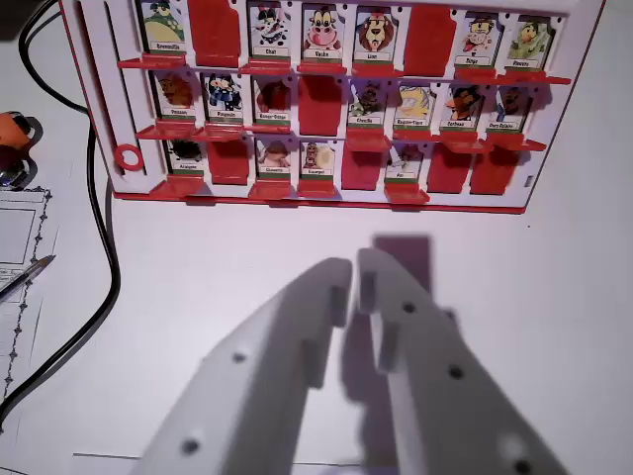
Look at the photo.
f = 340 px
Which object lies further away from the lens, the spot at pixel <88, 87> or the pen at <27, 274>?
Options: the spot at pixel <88, 87> | the pen at <27, 274>
-> the pen at <27, 274>
Please compute the straight-line distance between the pen at <27, 274> and the printed sheet at <15, 247>. Use millimeters.
-> 24mm
How much greater is the camera distance to the spot at pixel <519, 400> than to the spot at pixel <486, 430>?
Options: 603mm | 182mm | 100mm | 331mm
-> 182mm
Looking at this photo, what's the depth of the printed sheet at <15, 247>?
Options: 770mm | 442mm | 254mm | 146mm
-> 254mm
How far from the camera would you say the spot at pixel <466, 252> is?
Options: 135mm | 259mm
-> 259mm
Is the separation between the spot at pixel <89, 268> and the camera under 550mm?
Options: Yes | No
-> Yes
What's the distance from my viewpoint to the spot at pixel <503, 182>?
Options: 252mm | 176mm
-> 252mm
Tell me how far into the scene the spot at pixel <237, 288> sits, measured from the camera.
Options: 55mm | 91mm | 250mm | 151mm
-> 250mm
